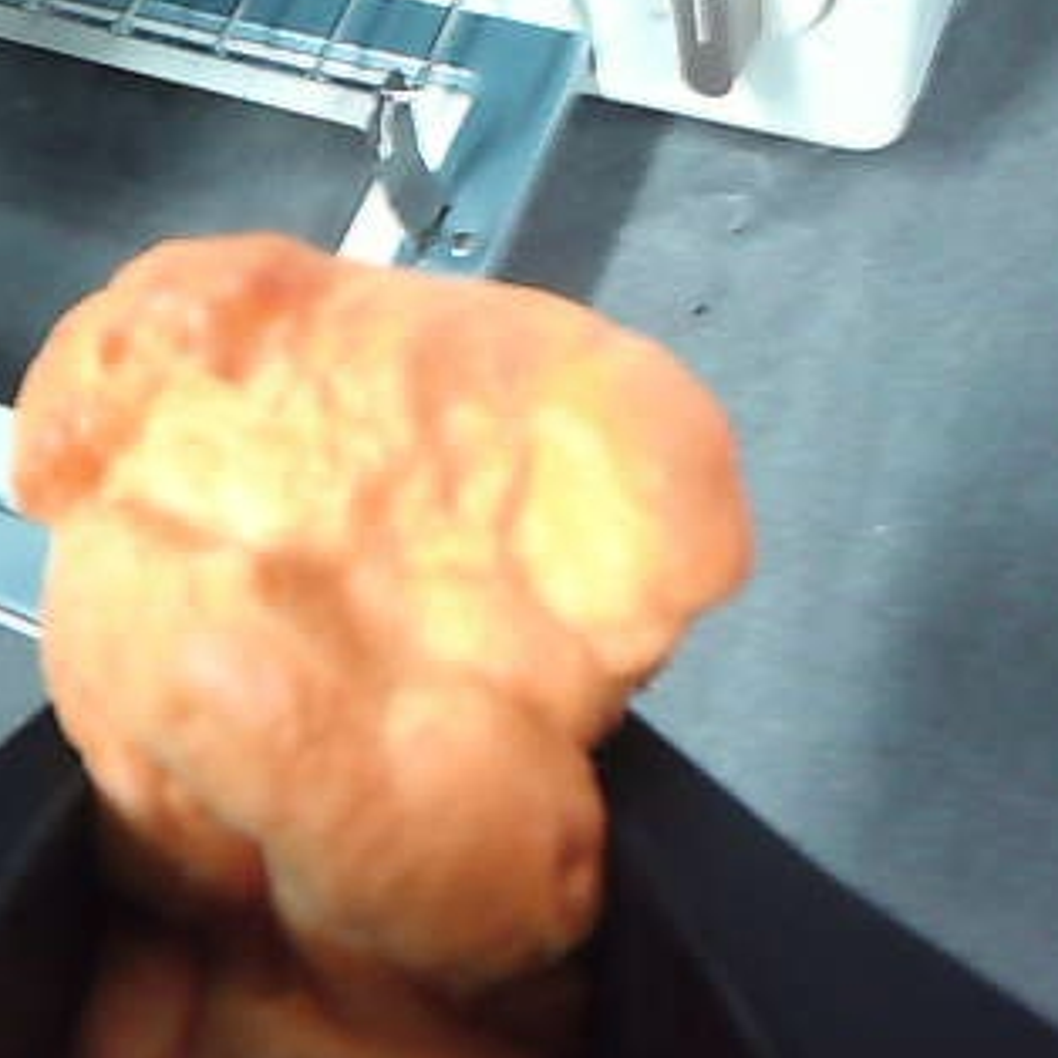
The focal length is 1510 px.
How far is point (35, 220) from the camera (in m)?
0.39
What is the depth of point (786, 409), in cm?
32.0
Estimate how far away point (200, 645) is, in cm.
8.4
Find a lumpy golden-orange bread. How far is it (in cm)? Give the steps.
Location: (389, 523)
Edges: (250, 916), (446, 282)
Size in pixels = √((446 − 250)² + (916 − 282)²) = 664 px
True size ≈ 4.0 cm
Depth = focal length × true size ÷ size in pixels = 1510 × 4.0 ÷ 664 = 9.1 cm
